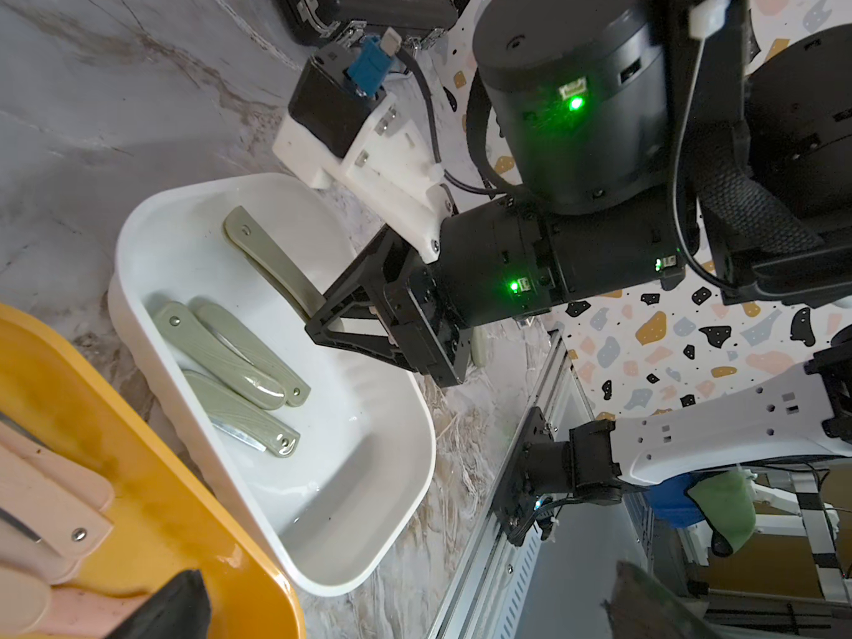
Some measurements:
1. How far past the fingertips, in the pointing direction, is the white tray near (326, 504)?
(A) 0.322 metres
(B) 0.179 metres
B
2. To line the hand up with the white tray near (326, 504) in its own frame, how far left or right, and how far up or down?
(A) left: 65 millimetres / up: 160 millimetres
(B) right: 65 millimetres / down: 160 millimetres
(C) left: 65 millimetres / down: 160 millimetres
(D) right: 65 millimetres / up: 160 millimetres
C
